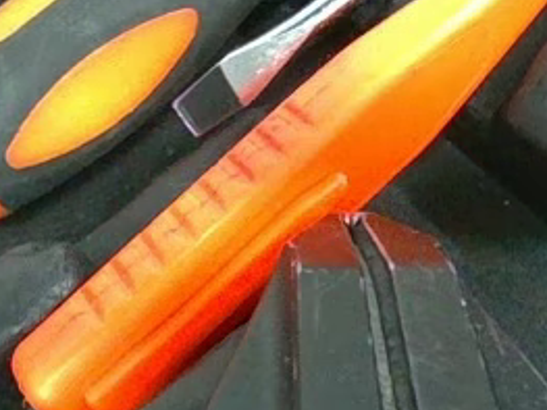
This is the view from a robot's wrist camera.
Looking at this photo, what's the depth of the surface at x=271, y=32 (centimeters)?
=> The camera is 10.9 centimeters from the surface at x=271, y=32.
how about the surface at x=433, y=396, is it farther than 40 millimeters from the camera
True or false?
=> true
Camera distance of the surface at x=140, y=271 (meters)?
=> Its depth is about 0.095 meters.
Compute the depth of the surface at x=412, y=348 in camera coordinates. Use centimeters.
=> About 6.7 centimeters.
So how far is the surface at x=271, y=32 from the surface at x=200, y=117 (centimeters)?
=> Somewhere around 1.5 centimeters.
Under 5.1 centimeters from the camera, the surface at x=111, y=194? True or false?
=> false
